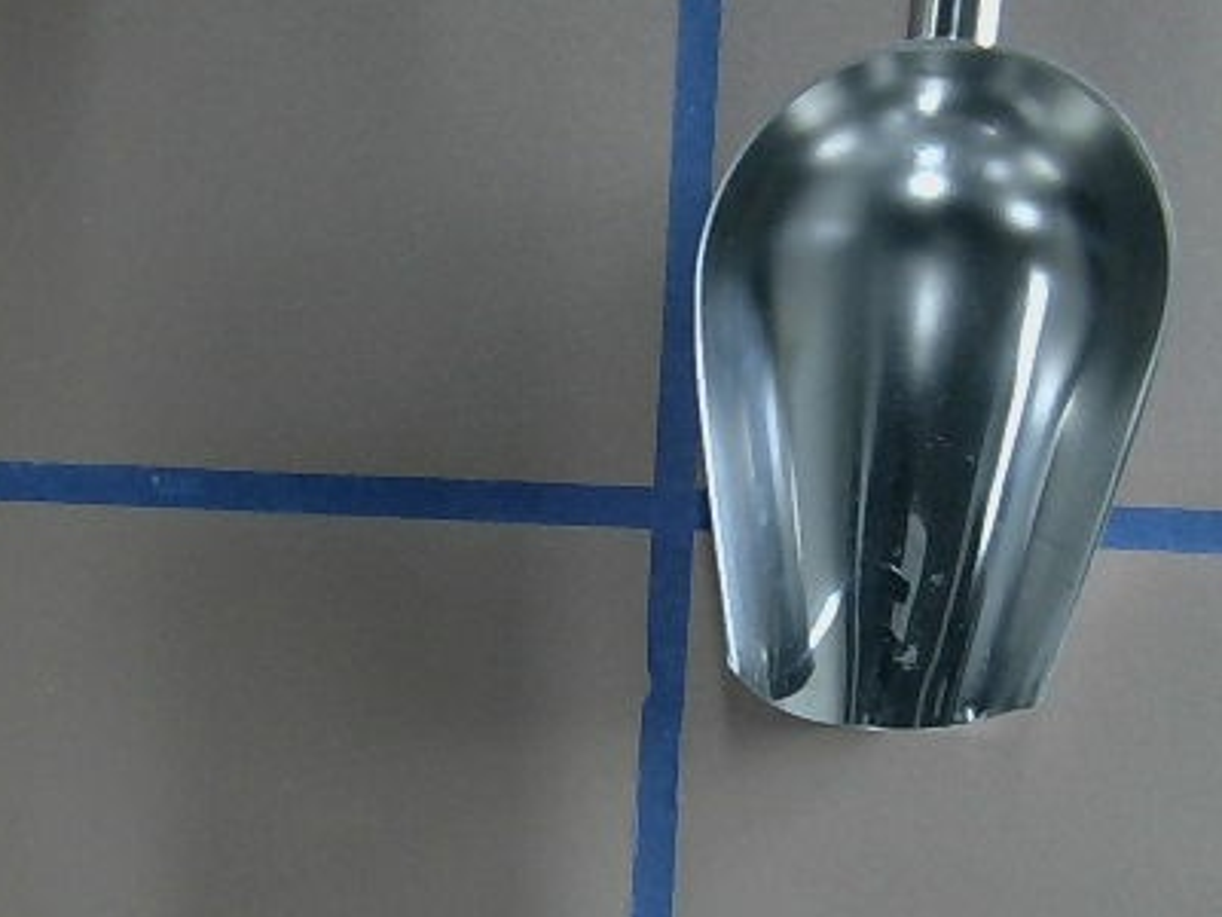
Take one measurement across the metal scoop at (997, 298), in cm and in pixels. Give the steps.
Physical size ≈ 9.7 cm
Opposite edges: (695, 298), (1165, 298)
Size in the image = 1165 − 695 = 470 px
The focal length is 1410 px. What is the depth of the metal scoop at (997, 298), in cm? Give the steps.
Depth = focal length × physical size / size in the image = 1410 × 9.7 / 470 = 29.1 cm
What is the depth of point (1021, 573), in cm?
30.6
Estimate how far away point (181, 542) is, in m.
0.35
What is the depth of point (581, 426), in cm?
34.0
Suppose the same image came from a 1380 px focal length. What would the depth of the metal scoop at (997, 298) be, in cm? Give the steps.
Depth = focal length × physical size / size in the image = 1380 × 9.7 / 470 = 28.5 cm
